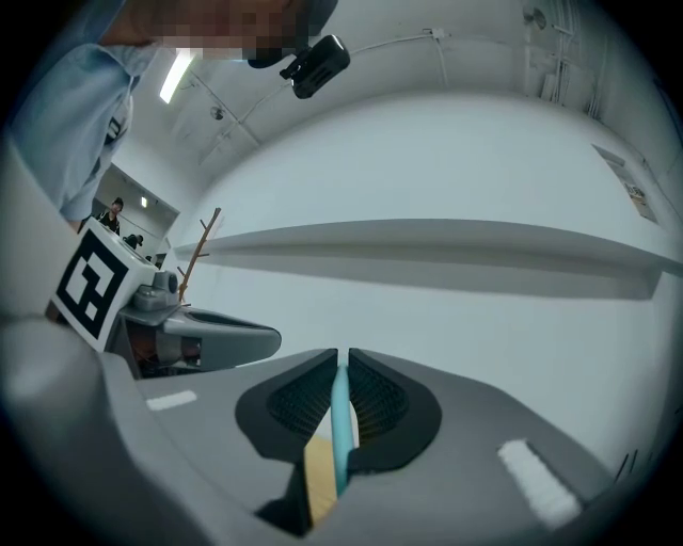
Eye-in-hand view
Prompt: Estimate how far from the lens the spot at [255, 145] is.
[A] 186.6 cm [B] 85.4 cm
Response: A

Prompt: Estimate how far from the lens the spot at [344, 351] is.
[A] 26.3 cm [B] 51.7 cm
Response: B

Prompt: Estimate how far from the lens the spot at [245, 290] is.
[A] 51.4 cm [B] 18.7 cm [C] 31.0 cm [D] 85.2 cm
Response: D

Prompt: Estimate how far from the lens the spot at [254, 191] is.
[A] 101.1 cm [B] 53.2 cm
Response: A

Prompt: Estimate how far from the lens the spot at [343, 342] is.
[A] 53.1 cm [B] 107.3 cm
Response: A

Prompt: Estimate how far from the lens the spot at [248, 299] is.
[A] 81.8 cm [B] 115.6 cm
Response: A

